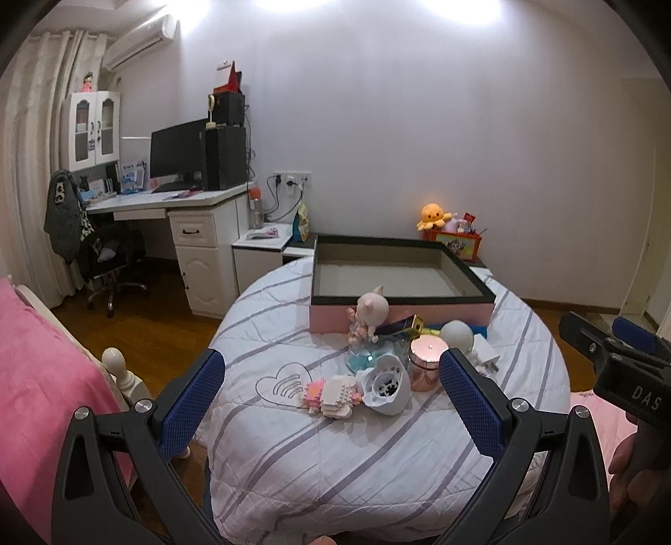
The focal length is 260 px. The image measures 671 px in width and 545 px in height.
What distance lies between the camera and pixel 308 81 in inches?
48.27

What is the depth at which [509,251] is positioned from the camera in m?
1.489

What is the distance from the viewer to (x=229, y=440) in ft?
0.659

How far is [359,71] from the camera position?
1.161m

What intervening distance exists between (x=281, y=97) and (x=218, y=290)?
121.2 centimetres

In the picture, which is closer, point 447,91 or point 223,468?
point 223,468

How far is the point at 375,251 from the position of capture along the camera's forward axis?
21.11 inches

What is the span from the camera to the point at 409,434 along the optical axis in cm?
20.5

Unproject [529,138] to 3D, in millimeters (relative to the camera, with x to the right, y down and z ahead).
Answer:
(1299, -892, 1124)

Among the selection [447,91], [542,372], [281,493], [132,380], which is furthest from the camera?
[447,91]

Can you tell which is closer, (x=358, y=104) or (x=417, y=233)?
(x=358, y=104)

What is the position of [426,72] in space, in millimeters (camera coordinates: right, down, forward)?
(572, -1198, 1097)

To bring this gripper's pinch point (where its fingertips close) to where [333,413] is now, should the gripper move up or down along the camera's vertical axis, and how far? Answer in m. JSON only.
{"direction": "down", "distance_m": 0.094}

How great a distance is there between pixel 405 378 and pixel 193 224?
1248 mm

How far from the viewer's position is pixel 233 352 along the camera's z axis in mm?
295

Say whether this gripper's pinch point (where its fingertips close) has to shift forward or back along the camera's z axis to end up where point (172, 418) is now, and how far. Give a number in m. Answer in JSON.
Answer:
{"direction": "back", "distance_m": 0.070}

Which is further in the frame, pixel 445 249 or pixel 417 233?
pixel 417 233

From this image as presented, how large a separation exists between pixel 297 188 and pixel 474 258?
3.772ft

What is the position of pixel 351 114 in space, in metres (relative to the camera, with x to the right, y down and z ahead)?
(0.130, -0.936, 1.293)

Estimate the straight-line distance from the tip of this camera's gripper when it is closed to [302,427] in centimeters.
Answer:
13.8

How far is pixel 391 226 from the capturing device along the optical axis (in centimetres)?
156.5

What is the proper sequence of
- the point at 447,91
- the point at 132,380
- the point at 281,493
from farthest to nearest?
1. the point at 447,91
2. the point at 132,380
3. the point at 281,493

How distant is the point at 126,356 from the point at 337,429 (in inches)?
56.18

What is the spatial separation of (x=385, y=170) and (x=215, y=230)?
1005 millimetres

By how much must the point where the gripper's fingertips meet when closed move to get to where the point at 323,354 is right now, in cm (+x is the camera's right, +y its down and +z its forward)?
(-0.7, 6.1, 17.3)

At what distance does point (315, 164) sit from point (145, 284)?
1494 millimetres

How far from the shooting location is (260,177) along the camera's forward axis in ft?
5.050
